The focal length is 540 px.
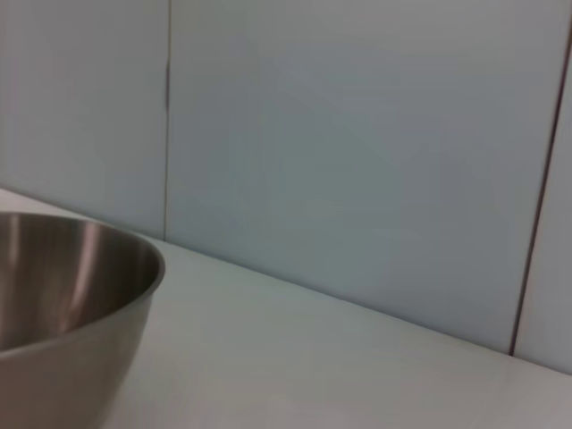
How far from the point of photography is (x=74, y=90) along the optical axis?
694 millimetres

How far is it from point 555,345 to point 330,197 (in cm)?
22.2

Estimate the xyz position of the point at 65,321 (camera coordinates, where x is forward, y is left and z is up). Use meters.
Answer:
(0.336, 0.139, -0.065)

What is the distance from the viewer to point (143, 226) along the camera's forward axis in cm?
66.8

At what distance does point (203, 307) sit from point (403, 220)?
0.189 metres

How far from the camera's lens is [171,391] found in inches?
13.29

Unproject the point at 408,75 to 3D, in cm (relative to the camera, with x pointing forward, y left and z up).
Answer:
(44.8, -9.6, 11.6)

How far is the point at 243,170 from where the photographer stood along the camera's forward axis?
564mm

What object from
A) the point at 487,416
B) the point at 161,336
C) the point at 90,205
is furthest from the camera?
the point at 90,205

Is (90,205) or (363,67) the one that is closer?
(363,67)

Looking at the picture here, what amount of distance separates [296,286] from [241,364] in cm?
17.3

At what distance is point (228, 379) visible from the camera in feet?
1.169

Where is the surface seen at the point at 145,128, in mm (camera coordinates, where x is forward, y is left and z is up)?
(635, 171, 102)

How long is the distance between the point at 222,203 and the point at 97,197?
214 millimetres

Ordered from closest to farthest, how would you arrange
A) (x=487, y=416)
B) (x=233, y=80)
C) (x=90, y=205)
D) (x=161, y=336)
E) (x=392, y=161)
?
(x=487, y=416) → (x=161, y=336) → (x=392, y=161) → (x=233, y=80) → (x=90, y=205)

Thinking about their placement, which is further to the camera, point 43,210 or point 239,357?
point 43,210

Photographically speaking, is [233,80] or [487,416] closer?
[487,416]

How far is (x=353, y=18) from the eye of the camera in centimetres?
46.6

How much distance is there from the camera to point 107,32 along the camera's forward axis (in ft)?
2.105

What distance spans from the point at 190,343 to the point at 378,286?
18.5cm

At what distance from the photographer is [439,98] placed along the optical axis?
0.437m

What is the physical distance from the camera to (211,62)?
1.843ft

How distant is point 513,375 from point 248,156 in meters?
0.314
